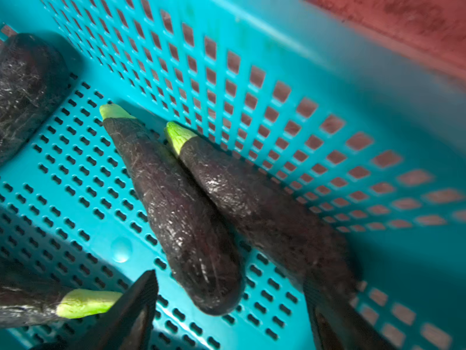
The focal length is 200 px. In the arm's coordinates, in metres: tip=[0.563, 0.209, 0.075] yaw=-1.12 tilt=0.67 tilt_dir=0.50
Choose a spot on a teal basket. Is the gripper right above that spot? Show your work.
Teal basket: pixel (379, 146)
Where the gripper would land: (232, 270)
Error right in the image ≈ 0.051 m
Error up in the image ≈ 0.052 m
Image right, in the arm's axes = (cos(yaw), sin(yaw)) = (cos(-1.12), sin(-1.12)) = (0.436, -0.900)
Image up, in the arm's axes = (-sin(yaw), cos(yaw)) = (0.900, 0.436)
Move = error right · image right + error up · image up = 0.051 · (0.436, -0.900) + 0.052 · (0.900, 0.436) = (0.069, -0.023) m
Target = tip + move = (0.563, 0.209) + (0.069, -0.023) = (0.632, 0.186) m
Distance to move = √(0.069² + (-0.023)²) = 0.073 m
Lined up (within 0.02 m)? 0.073 ≥ 0.02, so no
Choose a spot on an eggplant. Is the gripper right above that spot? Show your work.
Eggplant: pixel (187, 226)
Where the gripper would land: (232, 270)
Error right in the image ≈ -0.028 m
Error up in the image ≈ 0.023 m
Image right, in the arm's axes = (cos(yaw), sin(yaw)) = (cos(-1.12), sin(-1.12)) = (0.436, -0.900)
Image up, in the arm's axes = (-sin(yaw), cos(yaw)) = (0.900, 0.436)
Move = error right · image right + error up · image up = -0.028 · (0.436, -0.900) + 0.023 · (0.900, 0.436) = (0.008, 0.035) m
Target = tip + move = (0.563, 0.209) + (0.008, 0.035) = (0.571, 0.244) m
Distance to move = √(0.008² + 0.035²) = 0.036 m
Lined up (within 0.02 m)? 0.036 ≥ 0.02, so no
